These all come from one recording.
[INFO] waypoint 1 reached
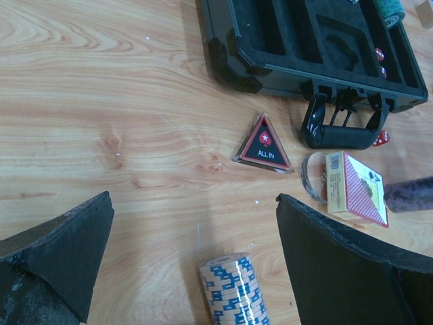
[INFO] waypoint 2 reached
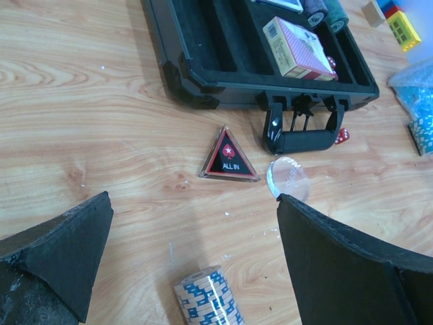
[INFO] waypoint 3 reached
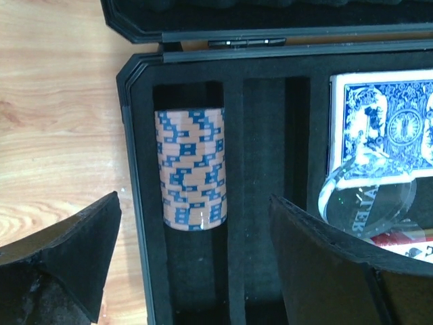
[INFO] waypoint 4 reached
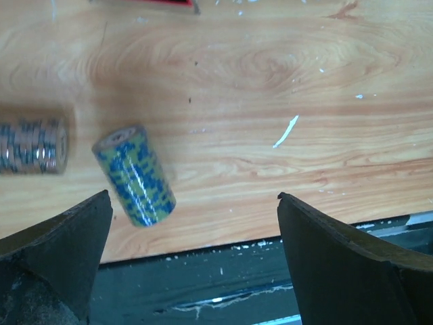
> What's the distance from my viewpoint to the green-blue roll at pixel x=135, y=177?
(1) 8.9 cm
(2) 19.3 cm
(2)
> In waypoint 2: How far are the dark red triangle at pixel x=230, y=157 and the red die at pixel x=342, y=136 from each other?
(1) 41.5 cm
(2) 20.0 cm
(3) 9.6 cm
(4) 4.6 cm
(2)
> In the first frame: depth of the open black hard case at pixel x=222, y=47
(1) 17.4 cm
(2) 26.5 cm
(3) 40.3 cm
(2)
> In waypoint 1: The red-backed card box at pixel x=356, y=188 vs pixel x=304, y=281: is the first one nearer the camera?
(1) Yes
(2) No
(2)
